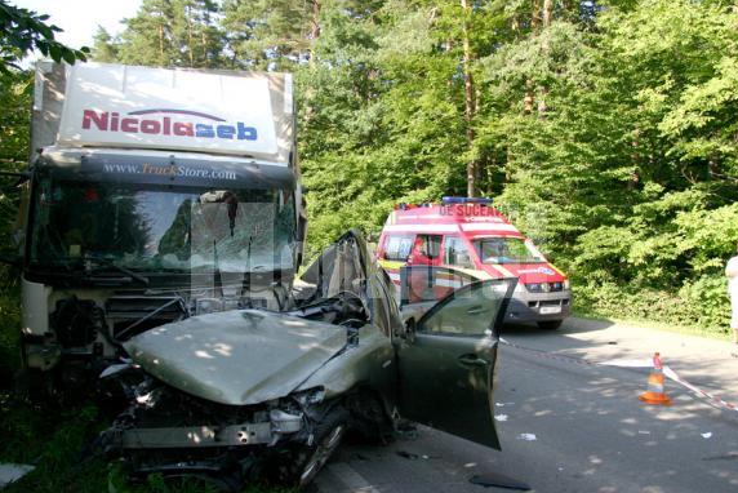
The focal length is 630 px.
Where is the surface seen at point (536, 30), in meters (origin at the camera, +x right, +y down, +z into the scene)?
(5.68, -7.35, 21.40)

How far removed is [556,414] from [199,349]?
3.92 m

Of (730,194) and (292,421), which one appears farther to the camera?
(730,194)

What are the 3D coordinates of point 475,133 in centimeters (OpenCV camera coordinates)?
(398, -421, 2347)

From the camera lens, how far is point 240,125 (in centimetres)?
673

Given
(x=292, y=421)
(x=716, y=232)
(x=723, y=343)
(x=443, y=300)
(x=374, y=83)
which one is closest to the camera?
(x=292, y=421)

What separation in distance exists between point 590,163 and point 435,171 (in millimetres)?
9216

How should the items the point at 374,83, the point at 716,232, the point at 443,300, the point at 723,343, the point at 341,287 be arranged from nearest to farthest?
1. the point at 443,300
2. the point at 341,287
3. the point at 723,343
4. the point at 716,232
5. the point at 374,83

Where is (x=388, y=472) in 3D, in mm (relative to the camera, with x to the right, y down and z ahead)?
(154, 1746, 4820)

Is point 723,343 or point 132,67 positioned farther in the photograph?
point 723,343

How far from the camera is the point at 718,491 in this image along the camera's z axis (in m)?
4.42

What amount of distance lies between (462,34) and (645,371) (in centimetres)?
1663

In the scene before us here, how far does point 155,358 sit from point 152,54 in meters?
43.8

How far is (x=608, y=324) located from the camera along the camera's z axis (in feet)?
44.1

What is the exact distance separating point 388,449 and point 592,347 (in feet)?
20.6

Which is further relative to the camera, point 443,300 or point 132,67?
point 132,67

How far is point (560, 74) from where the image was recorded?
19335 millimetres

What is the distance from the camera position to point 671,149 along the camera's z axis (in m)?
14.4

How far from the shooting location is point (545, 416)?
638 cm

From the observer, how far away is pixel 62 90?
6483 millimetres

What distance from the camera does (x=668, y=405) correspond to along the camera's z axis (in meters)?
6.70

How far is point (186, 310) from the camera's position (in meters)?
5.39

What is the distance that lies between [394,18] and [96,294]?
25.4 meters
